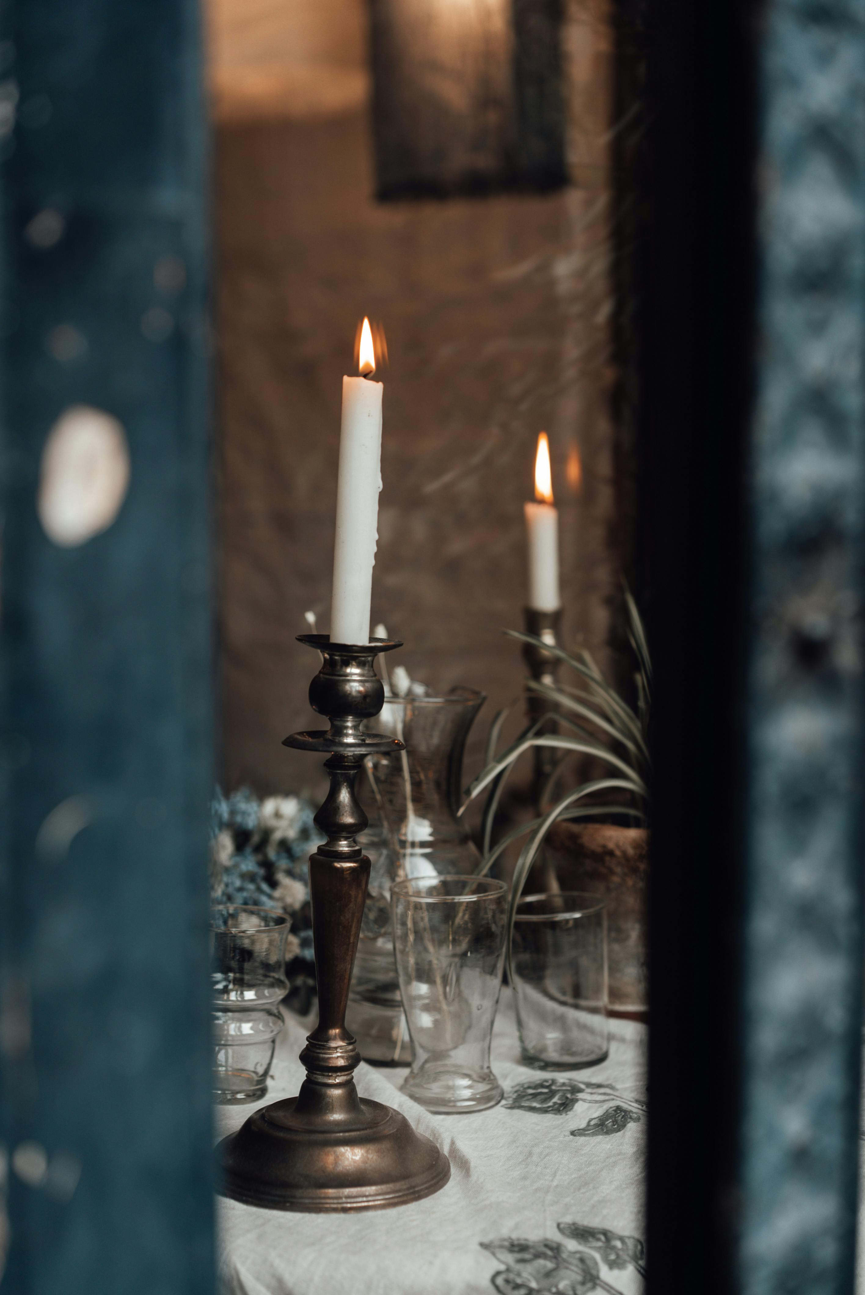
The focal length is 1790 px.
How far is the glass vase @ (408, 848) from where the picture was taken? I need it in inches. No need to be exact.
approximately 41 inches
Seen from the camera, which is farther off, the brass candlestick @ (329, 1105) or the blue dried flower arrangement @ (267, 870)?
the blue dried flower arrangement
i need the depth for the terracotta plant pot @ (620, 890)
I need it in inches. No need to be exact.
approximately 43 inches
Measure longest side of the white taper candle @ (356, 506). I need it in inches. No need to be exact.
approximately 6 inches
